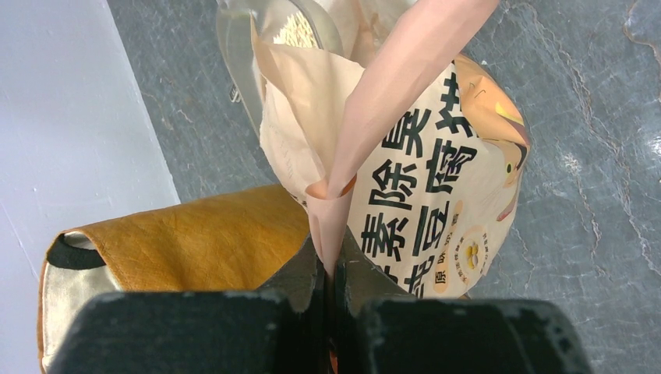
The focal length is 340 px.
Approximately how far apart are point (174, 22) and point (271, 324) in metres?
0.59

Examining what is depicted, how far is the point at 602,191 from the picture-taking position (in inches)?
10.40

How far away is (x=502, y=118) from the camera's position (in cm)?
22.2

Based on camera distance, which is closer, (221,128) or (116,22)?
(221,128)

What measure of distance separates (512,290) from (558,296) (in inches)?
1.51

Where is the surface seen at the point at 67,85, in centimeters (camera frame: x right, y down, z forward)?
(-44.0, -16.8, 54.5)

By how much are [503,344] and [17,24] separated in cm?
73.6

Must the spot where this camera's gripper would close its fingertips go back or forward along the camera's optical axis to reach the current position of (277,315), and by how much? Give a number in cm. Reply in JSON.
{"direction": "back", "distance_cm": 11.5}

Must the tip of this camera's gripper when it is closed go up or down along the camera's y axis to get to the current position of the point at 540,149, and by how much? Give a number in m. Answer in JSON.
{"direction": "up", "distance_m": 0.051}

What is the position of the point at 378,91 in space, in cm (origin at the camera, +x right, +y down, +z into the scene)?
(1.0, -2.4, 8.3)

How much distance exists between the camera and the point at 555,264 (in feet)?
0.99

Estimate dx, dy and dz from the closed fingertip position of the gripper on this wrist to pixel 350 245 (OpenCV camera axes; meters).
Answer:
(0.007, 0.001, -0.036)

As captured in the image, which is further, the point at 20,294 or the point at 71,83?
the point at 71,83

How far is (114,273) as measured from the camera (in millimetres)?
166

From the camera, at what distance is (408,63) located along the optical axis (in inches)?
3.13

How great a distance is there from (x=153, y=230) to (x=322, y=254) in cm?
14.3

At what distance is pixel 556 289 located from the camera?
0.31 m

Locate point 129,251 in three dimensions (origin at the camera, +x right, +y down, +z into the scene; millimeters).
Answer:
(-111, 34, 180)

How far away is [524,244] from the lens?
0.31 metres

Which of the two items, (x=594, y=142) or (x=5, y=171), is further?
(x=5, y=171)

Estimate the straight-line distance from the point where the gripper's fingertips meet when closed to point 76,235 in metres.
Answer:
0.15

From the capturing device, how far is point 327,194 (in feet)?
0.31

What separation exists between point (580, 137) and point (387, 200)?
21.3cm

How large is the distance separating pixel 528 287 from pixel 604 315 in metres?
0.06

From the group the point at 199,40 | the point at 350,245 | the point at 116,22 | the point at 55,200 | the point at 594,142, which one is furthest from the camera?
the point at 116,22

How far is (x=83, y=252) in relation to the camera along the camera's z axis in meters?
0.20

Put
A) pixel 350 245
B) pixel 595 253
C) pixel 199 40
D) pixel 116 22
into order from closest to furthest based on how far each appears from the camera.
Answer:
pixel 350 245 → pixel 595 253 → pixel 199 40 → pixel 116 22
